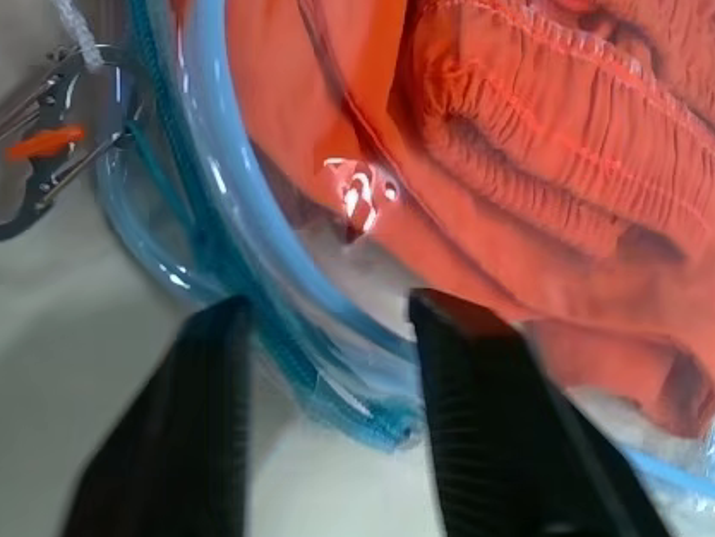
> Estimate how far from the lens the spot at pixel (122, 167) is.
10.8 cm
> Depth comparison between the spot at pixel (501, 239) and the small clip at (23, 165): which is farther?
The spot at pixel (501, 239)
> So how much further back is the spot at pixel (422, 103) than the spot at pixel (432, 392), then?
3.6 cm
> How far off is the spot at pixel (129, 294) from whoever took this picture?
11.7 cm
> how far the small clip at (23, 165) from the spot at pixel (122, 167)
1.6 cm
> I'd like to know the distance between the spot at pixel (592, 136) and the spot at pixel (179, 297).
8.6 cm
> For the log: distance between the spot at pixel (129, 294) and the spot at pixel (501, 239)?
6.9 cm
> Does the gap between the lens and the spot at pixel (592, 136) exceed 30 cm? (yes/no)
No
